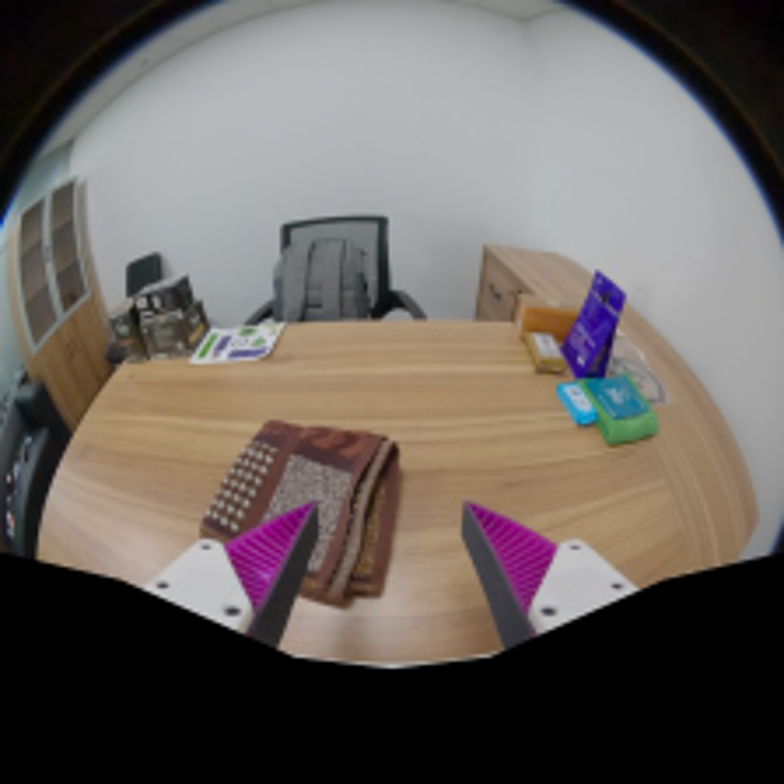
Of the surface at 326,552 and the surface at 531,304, the surface at 531,304 is higher.
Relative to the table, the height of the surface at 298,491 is 37 millimetres.
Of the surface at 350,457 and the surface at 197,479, the surface at 350,457 is higher.
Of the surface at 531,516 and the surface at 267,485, the surface at 531,516 is lower.
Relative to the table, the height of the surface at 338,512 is 36 millimetres.
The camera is 315 millimetres above the table.
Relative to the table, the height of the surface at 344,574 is 33 millimetres.
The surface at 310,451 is 49 millimetres above the table.
